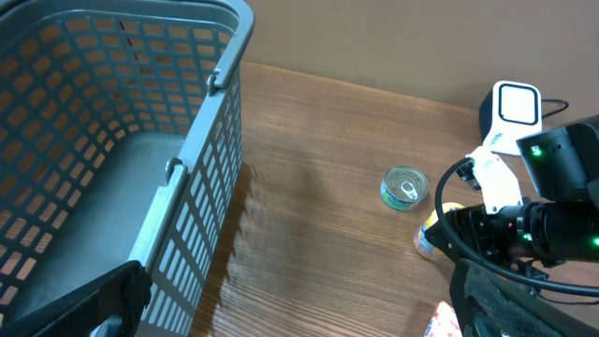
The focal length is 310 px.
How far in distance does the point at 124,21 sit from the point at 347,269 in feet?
1.536

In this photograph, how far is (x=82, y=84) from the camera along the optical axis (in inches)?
17.79

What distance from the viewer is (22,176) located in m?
0.380

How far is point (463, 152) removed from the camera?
0.598 metres

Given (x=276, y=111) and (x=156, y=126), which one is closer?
(x=156, y=126)

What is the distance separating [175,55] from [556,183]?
0.468 metres

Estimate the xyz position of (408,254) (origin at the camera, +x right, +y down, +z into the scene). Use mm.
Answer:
(170, 133, 474)

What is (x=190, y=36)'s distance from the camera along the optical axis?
404 millimetres

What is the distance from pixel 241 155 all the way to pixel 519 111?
0.523 meters

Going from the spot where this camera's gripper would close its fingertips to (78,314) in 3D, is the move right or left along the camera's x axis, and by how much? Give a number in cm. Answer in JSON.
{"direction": "left", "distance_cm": 4.9}

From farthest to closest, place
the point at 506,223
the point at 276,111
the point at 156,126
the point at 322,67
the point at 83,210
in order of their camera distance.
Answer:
the point at 322,67 → the point at 276,111 → the point at 156,126 → the point at 83,210 → the point at 506,223

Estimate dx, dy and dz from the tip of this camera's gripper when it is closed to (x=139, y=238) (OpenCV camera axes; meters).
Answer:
(-0.098, 0.009, 0.090)

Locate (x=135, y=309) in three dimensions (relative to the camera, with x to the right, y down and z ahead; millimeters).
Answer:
(-49, 42, 89)

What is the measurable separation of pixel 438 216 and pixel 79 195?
0.519 metres

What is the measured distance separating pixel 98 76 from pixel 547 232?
0.604 m

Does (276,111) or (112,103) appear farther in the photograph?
(276,111)

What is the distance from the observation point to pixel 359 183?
551 mm

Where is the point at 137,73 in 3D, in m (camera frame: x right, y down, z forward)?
(-0.252, -0.148, 0.465)

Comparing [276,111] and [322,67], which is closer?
[276,111]

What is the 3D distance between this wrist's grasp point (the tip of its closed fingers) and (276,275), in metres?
0.377

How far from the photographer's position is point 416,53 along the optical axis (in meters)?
0.631

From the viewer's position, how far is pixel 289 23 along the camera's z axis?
25.90 inches

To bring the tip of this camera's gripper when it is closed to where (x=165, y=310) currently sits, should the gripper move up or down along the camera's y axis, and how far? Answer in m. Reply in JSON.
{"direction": "down", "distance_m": 0.090}

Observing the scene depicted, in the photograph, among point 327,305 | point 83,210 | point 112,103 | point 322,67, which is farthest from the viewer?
point 322,67

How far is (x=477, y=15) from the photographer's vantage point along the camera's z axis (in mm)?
545

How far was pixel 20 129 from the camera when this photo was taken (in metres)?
0.373

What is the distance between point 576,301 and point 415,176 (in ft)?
0.934
